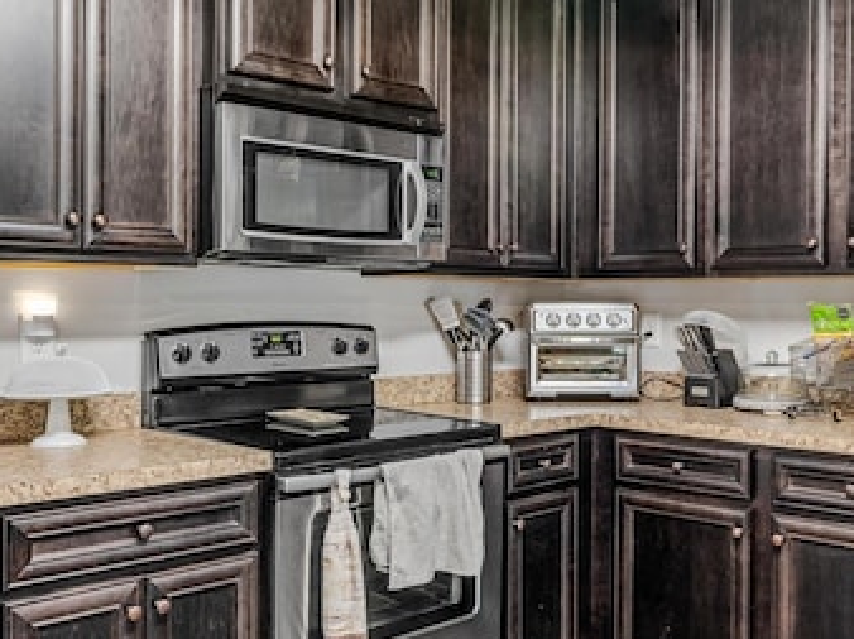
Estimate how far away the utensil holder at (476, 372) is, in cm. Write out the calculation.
Opposite edges: (473, 347), (473, 405)
Actual span ≈ 20.3 cm
Span in the image = 405 - 347 = 58 px
Focal length ≈ 1010 px
Distance from the camera = focal length * actual span / span in the image = 1010 * 20.3 / 58 = 353.5 cm
